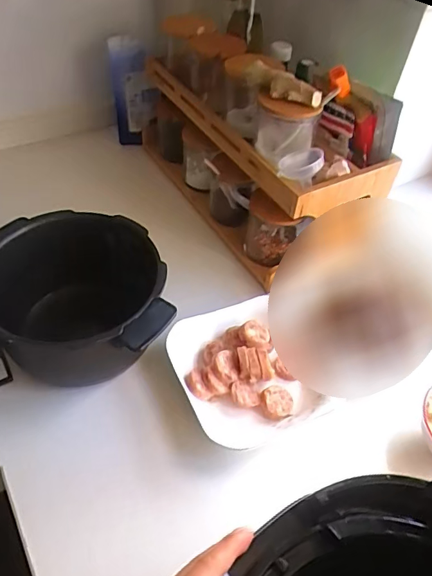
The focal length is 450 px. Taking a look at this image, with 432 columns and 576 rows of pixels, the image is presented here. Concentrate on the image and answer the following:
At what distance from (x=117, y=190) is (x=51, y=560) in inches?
25.39

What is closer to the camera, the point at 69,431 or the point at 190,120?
the point at 69,431

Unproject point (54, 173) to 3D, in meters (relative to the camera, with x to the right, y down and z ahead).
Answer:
(-0.310, -0.219, 0.873)

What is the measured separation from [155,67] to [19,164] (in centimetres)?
29.2

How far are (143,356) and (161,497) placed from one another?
15.7cm

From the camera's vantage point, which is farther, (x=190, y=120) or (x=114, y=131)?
(x=114, y=131)

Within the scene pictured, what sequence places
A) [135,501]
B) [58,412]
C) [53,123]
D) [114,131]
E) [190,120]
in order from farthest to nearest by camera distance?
[114,131], [53,123], [190,120], [58,412], [135,501]

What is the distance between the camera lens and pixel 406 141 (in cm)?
70.4

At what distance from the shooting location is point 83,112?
0.819 metres

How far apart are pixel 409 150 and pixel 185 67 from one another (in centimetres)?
38.1

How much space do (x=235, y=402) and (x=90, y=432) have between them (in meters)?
0.162

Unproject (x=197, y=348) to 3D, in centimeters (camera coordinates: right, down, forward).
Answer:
(-2.4, 7.5, 56.5)

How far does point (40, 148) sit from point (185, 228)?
0.318 meters

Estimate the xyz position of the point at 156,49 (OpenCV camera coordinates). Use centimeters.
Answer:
(-9.9, -39.6, 75.3)

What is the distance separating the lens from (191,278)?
739mm

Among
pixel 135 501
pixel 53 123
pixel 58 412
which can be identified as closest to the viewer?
pixel 135 501

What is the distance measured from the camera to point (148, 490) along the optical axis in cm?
46.3

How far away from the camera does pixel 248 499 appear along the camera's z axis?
456 mm

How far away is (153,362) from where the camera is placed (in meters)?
0.538

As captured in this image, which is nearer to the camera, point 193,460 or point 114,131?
point 193,460

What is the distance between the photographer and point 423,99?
0.651m

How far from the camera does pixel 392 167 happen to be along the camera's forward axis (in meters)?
0.593

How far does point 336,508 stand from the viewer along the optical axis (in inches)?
12.15
